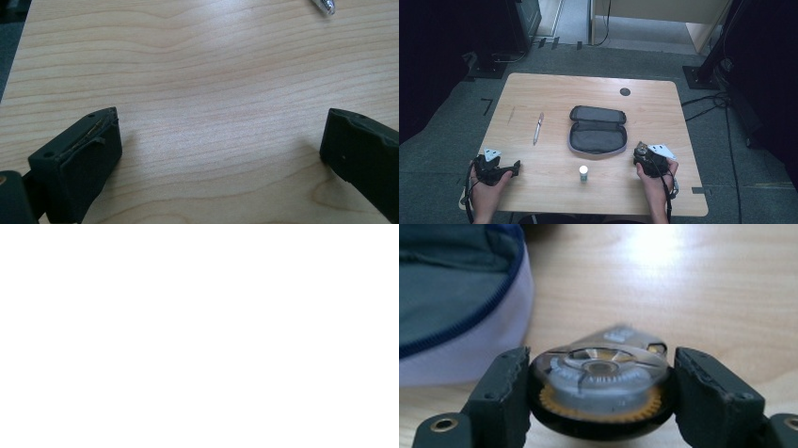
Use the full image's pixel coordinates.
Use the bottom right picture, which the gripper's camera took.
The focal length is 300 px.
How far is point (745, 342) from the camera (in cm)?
17.1
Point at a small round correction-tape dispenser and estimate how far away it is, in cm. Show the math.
Pixel: (599, 389)
Edge pixels: (528, 386), (670, 380)
Size in pixels = √((670 - 528)² + (386 - 380)²) = 142 px
Physical size ≈ 4.4 cm
Distance = focal length × physical size / size in pixels = 300 × 4.4 / 142 = 9.3 cm
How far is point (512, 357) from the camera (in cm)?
9.2
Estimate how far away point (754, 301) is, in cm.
18.8
